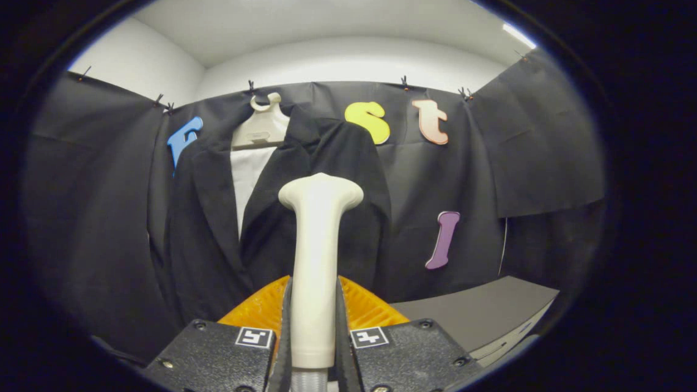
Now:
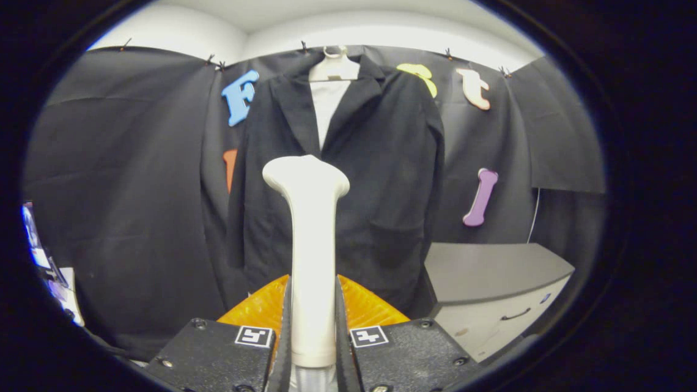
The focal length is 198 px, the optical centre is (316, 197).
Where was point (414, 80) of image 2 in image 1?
[356, 135]
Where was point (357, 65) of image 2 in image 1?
[288, 120]
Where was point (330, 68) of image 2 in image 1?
[257, 127]
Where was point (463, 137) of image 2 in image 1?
[419, 181]
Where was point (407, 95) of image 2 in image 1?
[347, 157]
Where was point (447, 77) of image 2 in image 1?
[402, 112]
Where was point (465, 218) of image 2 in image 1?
[427, 264]
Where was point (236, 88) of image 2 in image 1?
[181, 138]
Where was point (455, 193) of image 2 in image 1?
[414, 243]
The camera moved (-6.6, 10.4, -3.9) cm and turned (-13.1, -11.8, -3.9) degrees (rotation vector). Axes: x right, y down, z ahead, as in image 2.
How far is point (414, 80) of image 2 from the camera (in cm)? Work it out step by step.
Match in image 1: (356, 135)
Lens distortion: too large to triangulate
Depth ≈ 31.2 cm
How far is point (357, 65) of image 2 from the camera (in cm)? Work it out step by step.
Match in image 1: (288, 120)
Lens distortion: too large to triangulate
Depth ≈ 33.7 cm
